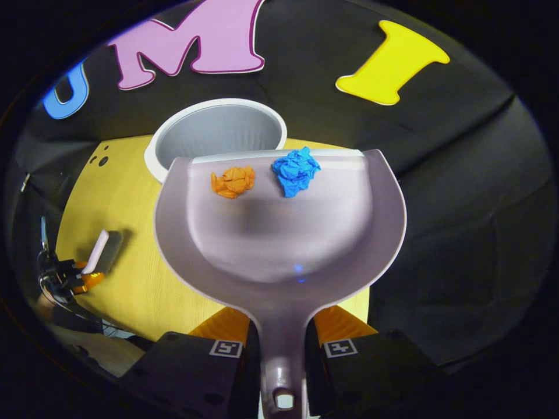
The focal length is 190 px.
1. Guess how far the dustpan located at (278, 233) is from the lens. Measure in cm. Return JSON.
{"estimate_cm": 16.8}
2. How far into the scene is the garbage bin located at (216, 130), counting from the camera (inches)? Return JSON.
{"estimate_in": 14.7}
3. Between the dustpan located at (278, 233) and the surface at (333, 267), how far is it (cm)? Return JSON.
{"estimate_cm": 6.1}
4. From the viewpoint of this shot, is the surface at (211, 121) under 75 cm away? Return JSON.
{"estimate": true}
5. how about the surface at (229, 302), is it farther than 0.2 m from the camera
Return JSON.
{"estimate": false}
